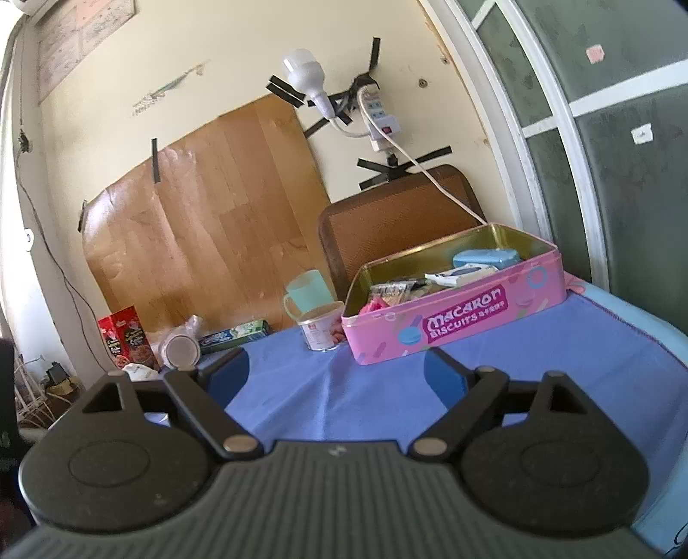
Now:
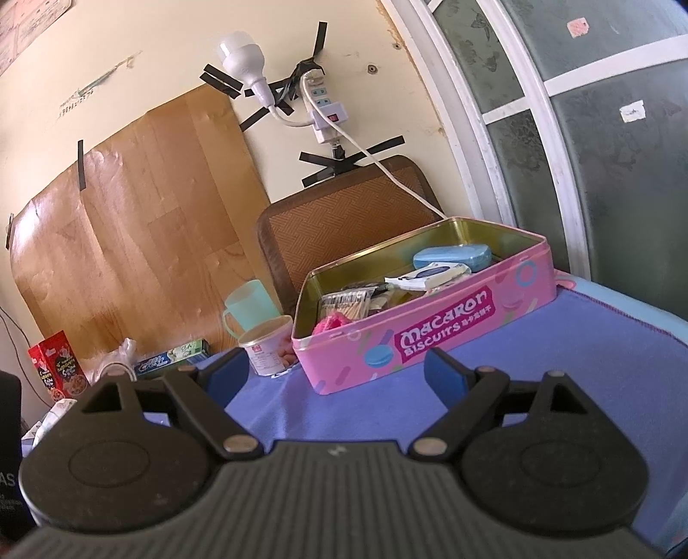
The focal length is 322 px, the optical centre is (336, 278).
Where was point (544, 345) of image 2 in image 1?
[544, 337]
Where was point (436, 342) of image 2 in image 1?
[457, 328]
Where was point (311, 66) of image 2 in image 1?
[367, 81]
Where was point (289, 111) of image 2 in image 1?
[348, 120]
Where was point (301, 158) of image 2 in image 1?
[359, 164]
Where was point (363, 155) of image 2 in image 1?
[413, 164]
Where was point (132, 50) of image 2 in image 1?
[201, 58]
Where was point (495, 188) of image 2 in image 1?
[533, 199]
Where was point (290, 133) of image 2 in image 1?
[349, 141]
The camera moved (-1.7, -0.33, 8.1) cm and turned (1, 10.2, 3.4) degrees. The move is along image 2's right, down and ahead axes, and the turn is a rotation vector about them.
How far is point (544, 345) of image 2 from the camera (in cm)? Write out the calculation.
Match in image 1: (544, 337)
Lens distortion: too large to triangulate
Estimated depth: about 24.6 cm
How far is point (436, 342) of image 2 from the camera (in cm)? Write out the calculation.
Match in image 1: (457, 328)
Lens distortion: too large to triangulate
Estimated depth: about 30.4 cm
